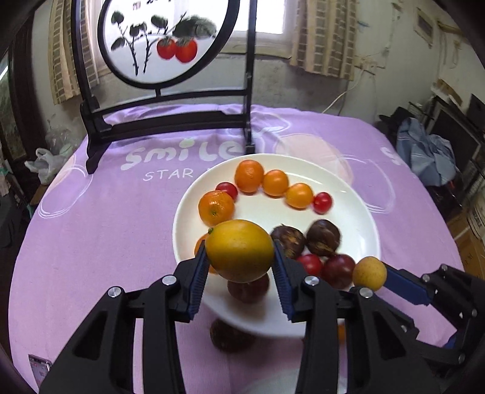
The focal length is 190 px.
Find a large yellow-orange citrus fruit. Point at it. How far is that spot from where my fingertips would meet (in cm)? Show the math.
Where the fingertips would meet: at (239, 248), depth ≈ 13.1 cm
Large yellow-orange citrus fruit: at (239, 250), depth ≈ 9.7 cm
Ahead = object depth − fingertip depth = 9.7 − 13.1 = -3.4 cm
Right of the fingertips ≈ 0.0 cm
Down from the fingertips ≈ -0.8 cm
Total distance = √(ahead² + right² + down²) = √((-3.4)² + 0.0² + (-0.8)²) = 3.5 cm
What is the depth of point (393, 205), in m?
0.258
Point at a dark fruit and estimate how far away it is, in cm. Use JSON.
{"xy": [230, 335], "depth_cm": 13.5}
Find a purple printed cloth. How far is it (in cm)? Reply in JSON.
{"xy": [106, 227], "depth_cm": 21.8}
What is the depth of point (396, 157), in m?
0.360
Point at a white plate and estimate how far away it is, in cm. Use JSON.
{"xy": [358, 212], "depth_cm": 22.9}
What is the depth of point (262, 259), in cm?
10.0
